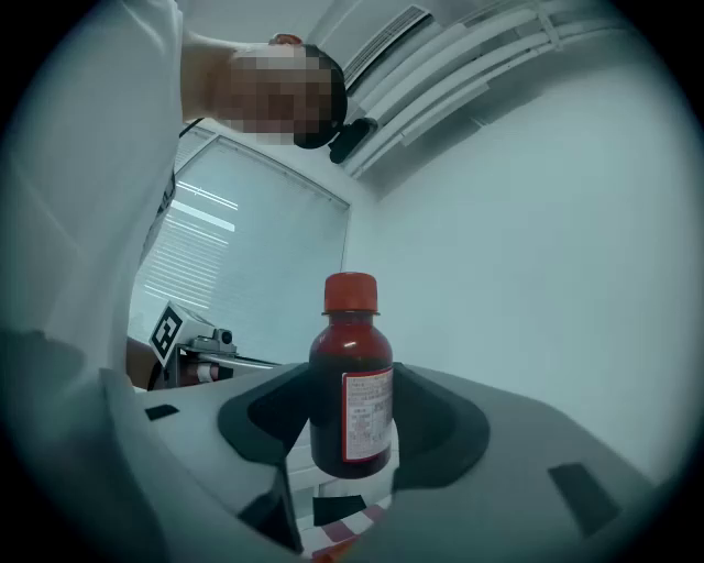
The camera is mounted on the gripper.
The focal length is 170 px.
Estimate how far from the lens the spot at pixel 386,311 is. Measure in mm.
Approx. 871 mm.
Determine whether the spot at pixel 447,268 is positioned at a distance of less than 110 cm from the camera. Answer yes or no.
Yes.
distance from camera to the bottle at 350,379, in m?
Approx. 0.086 m.
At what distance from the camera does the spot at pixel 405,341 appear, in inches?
Approx. 29.0 in.
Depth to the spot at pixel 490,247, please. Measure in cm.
Approx. 54.4 cm.
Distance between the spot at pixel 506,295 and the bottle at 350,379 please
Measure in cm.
Approx. 66.0 cm.
